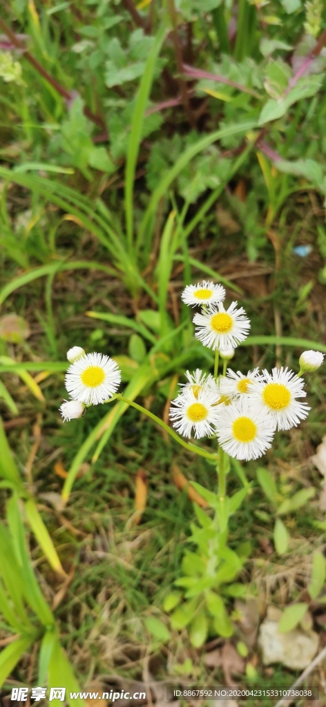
the white rock located at <287, 646> maximum length:
2.7cm
the white daisy flower located at <282, 398> breadth:
2.0cm
the grass blade located at <137, 128> ↔ the daisy cluster located at <236, 391> distance:
15.0cm
the green stem located at <166, 427>–the white daisy flower located at <282, 398> distance:
3.8cm
the white rock located at <287, 646> physical width:
1.6cm
the daisy cluster located at <236, 391> width, estimated:
5.2cm
the green stem located at <166, 427> range from camera:
17.4cm
